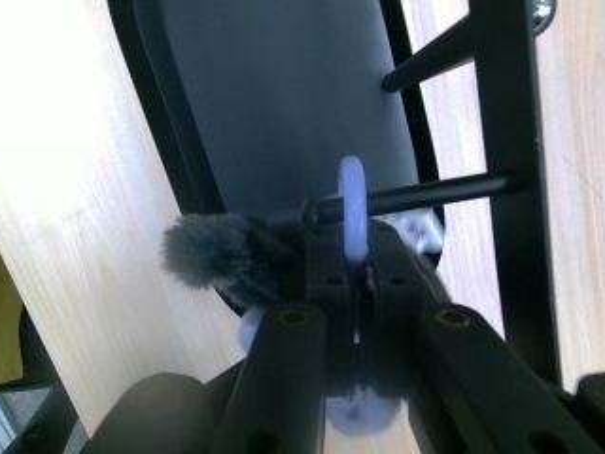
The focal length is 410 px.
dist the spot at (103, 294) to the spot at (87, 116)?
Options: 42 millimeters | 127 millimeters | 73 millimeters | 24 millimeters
127 millimeters
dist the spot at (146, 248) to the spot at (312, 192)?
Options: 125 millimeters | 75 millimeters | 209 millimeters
125 millimeters
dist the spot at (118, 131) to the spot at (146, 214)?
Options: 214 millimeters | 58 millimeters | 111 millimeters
58 millimeters
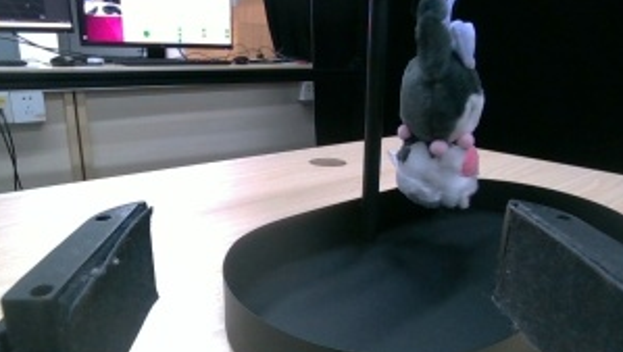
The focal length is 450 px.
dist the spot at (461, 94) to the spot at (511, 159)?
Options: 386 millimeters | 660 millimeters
386 millimeters
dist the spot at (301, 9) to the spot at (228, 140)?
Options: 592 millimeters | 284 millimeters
592 millimeters
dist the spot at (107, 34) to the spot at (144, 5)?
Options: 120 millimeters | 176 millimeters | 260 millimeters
176 millimeters
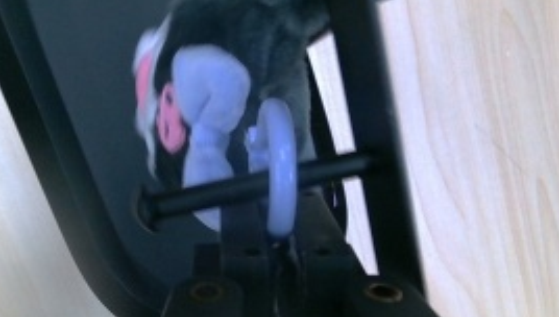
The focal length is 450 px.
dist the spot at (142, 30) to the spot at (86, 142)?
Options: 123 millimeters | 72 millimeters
72 millimeters
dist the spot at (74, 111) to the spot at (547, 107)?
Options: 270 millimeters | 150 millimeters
270 millimeters
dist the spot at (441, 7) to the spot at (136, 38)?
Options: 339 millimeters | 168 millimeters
168 millimeters
